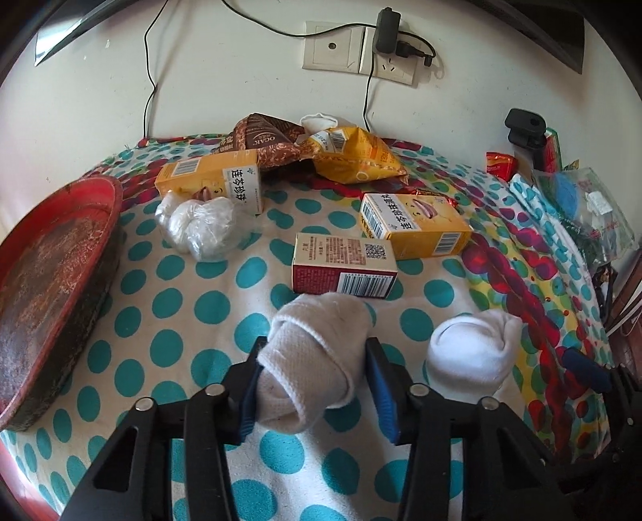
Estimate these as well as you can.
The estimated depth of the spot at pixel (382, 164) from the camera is 22 centimetres.
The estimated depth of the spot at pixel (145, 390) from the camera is 10 centimetres.
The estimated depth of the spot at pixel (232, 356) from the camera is 12 centimetres.
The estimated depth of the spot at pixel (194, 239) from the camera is 14 centimetres.
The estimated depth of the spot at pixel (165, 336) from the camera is 13 centimetres.
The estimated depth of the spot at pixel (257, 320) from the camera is 14 centimetres.
